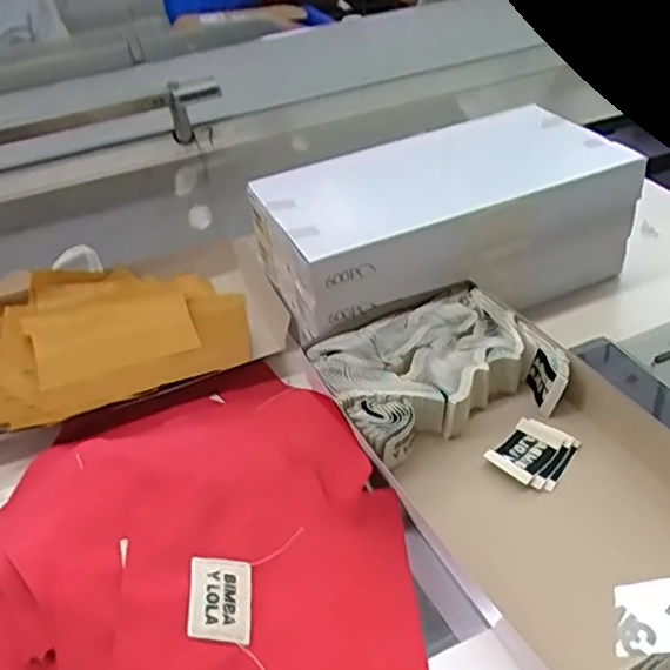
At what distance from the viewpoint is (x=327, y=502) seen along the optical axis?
1.481 ft

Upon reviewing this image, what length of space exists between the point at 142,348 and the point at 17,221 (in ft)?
1.644

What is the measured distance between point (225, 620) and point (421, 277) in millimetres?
303

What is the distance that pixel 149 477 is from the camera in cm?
44.0

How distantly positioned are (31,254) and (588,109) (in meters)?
1.142

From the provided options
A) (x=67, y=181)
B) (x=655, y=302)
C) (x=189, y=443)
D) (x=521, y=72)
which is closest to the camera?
(x=189, y=443)

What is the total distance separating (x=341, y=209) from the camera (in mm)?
580

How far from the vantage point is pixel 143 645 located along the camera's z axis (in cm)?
34.6

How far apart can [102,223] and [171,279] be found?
425 mm

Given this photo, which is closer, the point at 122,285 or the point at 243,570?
the point at 243,570

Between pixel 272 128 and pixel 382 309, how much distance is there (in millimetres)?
710

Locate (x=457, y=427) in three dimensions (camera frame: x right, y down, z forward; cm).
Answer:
(8.8, 6.6, 49.5)

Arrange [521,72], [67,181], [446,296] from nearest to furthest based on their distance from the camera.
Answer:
1. [446,296]
2. [67,181]
3. [521,72]

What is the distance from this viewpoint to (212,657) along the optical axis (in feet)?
1.161

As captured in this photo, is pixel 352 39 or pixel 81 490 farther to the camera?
pixel 352 39

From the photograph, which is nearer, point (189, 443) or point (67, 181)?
point (189, 443)

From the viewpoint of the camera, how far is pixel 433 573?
419 millimetres

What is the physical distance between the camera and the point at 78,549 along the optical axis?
1.247 ft

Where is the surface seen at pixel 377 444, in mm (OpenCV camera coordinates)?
(29, 74, 464)

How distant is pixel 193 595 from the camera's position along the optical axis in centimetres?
37.6

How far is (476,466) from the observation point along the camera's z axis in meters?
0.474

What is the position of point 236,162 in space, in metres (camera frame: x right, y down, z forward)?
(-0.158, -0.277, 1.112)

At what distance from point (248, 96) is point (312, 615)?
101.8 centimetres
